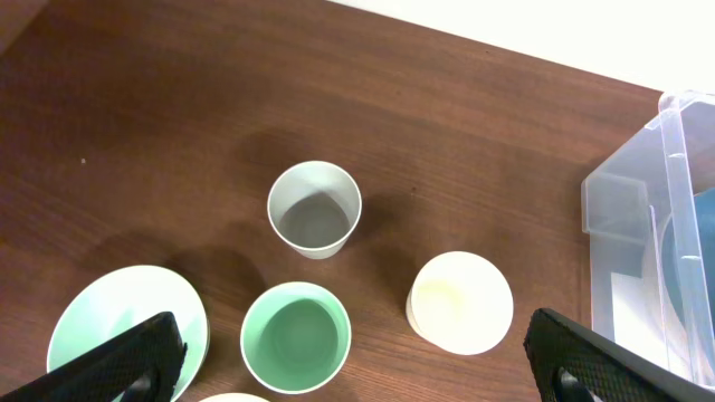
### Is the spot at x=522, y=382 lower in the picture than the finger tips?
Yes.

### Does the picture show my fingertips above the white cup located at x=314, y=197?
No.

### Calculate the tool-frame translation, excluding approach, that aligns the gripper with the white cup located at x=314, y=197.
4.4 centimeters to the left and 8.2 centimeters down.

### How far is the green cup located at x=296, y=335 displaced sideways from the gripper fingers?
5.7 centimeters to the left.

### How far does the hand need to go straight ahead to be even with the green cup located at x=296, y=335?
17.3 centimeters.

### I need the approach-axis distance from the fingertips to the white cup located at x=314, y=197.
25.5 centimeters.

